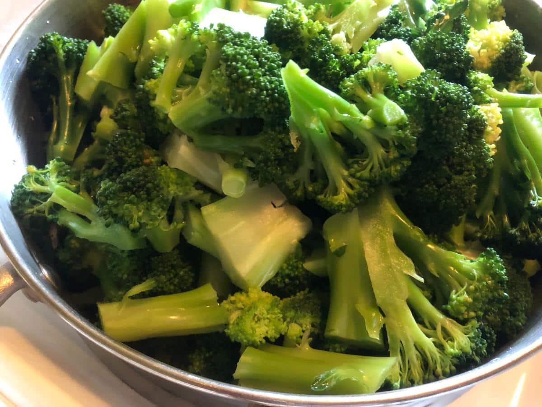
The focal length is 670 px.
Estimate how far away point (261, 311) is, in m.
0.294
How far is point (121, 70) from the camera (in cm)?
33.9
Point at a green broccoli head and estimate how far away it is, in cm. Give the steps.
Pixel: (254, 317)
Endpoints: (220, 305), (287, 328)
Apparent size = √((287 − 220)² + (328 − 305)²) = 71 px
Actual size ≈ 3.1 cm
Depth = focal length × actual size ÷ apparent size = 670 × 3.1 ÷ 71 = 29.3 cm
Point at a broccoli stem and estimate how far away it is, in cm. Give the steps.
Pixel: (311, 371)
Endpoints: (236, 367), (386, 374)
Apparent size = √((386 − 236)² + (374 − 367)²) = 150 px
Actual size ≈ 6.5 cm
Depth = focal length × actual size ÷ apparent size = 670 × 6.5 ÷ 150 = 29.0 cm
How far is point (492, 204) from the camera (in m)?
0.329
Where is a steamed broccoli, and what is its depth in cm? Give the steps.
Pixel: (330, 149)
Endpoints: (282, 69), (374, 184)
Apparent size = √((374 − 282)² + (184 − 69)²) = 147 px
Actual size ≈ 6.4 cm
Depth = focal length × actual size ÷ apparent size = 670 × 6.4 ÷ 147 = 29.2 cm
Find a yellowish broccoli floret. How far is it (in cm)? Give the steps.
Pixel: (497, 51)
Endpoints: (474, 28), (519, 75)
Apparent size = √((519 − 474)² + (75 − 28)²) = 65 px
Actual size ≈ 3.3 cm
Depth = focal length × actual size ÷ apparent size = 670 × 3.3 ÷ 65 = 34.0 cm
